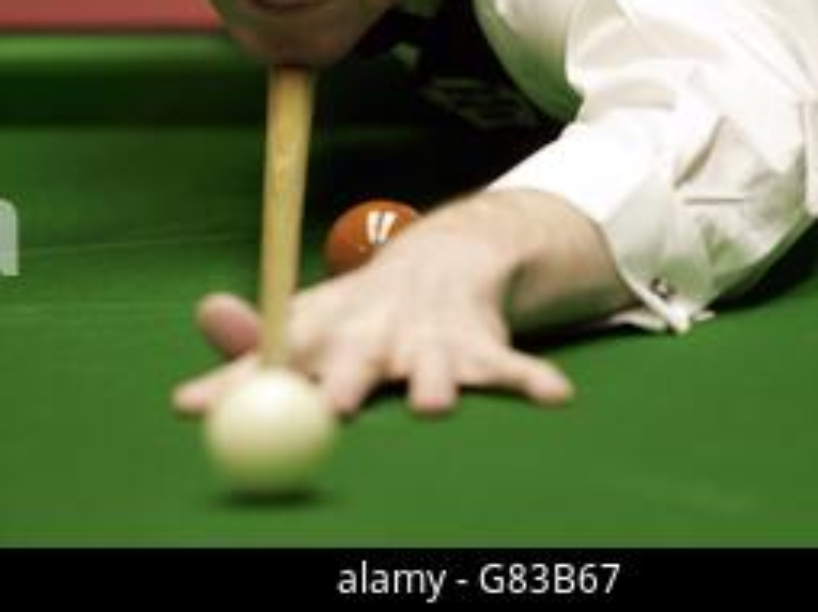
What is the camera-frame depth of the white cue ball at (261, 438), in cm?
345.3
